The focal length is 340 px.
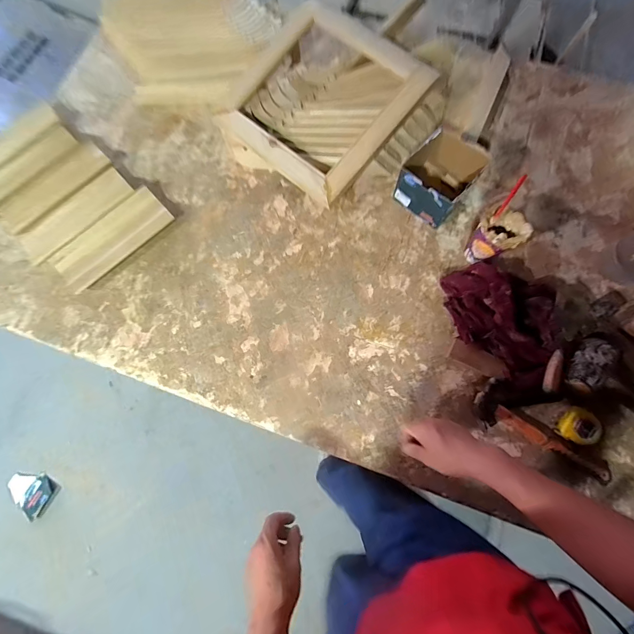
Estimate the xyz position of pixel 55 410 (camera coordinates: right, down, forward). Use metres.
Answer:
(-1.069, 0.383, 1.381)

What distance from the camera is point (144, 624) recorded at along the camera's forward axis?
4.047 ft

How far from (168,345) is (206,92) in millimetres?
648

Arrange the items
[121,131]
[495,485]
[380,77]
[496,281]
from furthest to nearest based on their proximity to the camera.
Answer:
[121,131], [380,77], [496,281], [495,485]

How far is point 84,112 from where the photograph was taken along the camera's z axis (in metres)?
0.863

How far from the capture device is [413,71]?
73.8 cm

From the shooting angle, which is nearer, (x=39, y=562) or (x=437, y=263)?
(x=437, y=263)

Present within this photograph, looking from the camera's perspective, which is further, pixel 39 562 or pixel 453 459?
pixel 39 562

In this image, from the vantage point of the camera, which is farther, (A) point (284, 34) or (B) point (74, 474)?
(B) point (74, 474)

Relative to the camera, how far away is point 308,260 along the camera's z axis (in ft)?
2.565

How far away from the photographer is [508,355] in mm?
676

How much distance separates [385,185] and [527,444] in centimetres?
64.8

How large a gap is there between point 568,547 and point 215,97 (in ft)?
3.604

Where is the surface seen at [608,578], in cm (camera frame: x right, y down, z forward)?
(32.0, 28.7, 37.1)

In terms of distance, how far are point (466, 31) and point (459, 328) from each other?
1714mm

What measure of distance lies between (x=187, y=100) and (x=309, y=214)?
446mm

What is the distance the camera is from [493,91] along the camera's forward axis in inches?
32.69

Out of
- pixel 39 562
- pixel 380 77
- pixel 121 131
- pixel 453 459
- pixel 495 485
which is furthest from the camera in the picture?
pixel 39 562

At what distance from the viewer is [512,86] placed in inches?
33.84

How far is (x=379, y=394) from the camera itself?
70.9 centimetres

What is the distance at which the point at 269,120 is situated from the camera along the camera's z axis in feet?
2.646

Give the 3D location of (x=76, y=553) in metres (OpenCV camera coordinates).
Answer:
(-0.902, 0.888, 1.268)

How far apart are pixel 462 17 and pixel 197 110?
153.4cm
